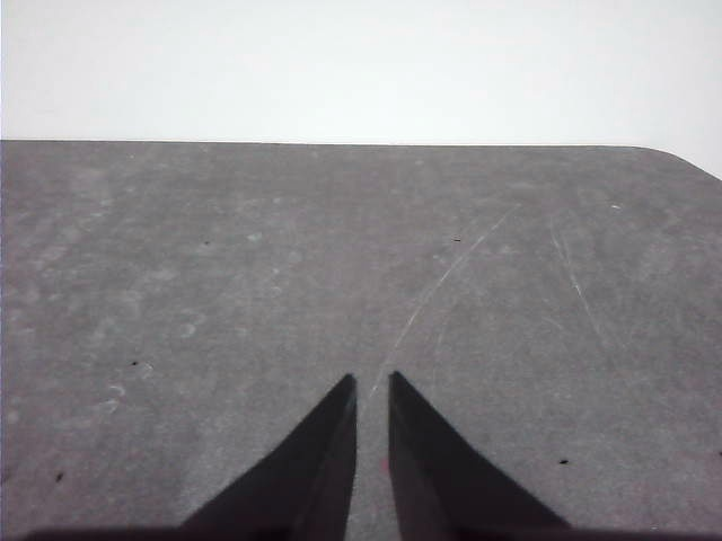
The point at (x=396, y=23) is 153mm above the work surface.
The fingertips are 128mm off the work surface.
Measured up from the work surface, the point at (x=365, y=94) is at 70mm.
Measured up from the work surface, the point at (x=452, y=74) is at 97mm.
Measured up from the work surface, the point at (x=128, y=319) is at 0mm.
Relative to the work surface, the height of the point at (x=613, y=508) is 0mm.
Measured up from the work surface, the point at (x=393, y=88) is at 78mm.
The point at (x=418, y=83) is 86mm above the work surface.
